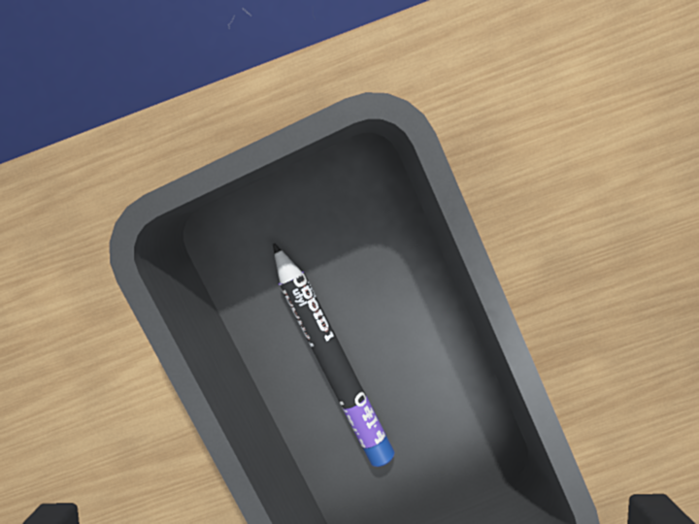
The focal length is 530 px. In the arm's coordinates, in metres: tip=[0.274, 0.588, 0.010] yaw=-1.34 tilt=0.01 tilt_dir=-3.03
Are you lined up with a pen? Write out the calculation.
Pen: pixel (333, 360)
Going straight down, the gripper lands at: (351, 351)
Offset right in the picture ≈ -0.007 m
Offset up in the picture ≈ 0.001 m
Picture right, in the arm's axes = (cos(yaw), sin(yaw)) = (cos(-1.34), sin(-1.34)) = (0.229, -0.973)
Picture up, in the arm's axes = (-sin(yaw), cos(yaw)) = (0.973, 0.229)
Move = offset right × picture right + offset up × picture up = -0.007 × (0.229, -0.973) + 0.001 × (0.973, 0.229) = (-0.001, 0.007) m
Target = tip + move = (0.274, 0.588) + (-0.001, 0.007) = (0.273, 0.595) m
Length of the move = √((-0.001)² + 0.007²) = 0.007 m
Lined up (within 0.02 m)? 0.007 < 0.02, so yes
